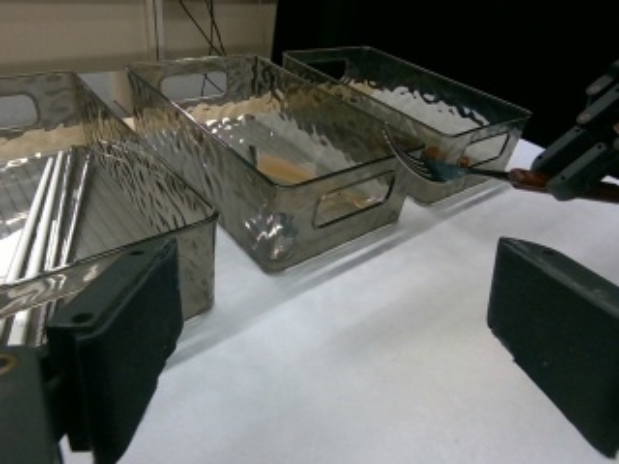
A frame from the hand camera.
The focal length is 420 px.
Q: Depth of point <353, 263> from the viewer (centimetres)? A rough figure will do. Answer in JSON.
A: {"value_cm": 33}
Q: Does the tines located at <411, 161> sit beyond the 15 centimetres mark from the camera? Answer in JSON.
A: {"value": true}
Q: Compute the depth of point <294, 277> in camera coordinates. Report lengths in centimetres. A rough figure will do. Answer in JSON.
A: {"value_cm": 31}
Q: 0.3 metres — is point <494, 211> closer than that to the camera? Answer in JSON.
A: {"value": false}
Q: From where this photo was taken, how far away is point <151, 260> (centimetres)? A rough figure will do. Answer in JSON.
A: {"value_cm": 9}
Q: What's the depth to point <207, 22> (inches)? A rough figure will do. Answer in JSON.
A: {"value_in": 43}
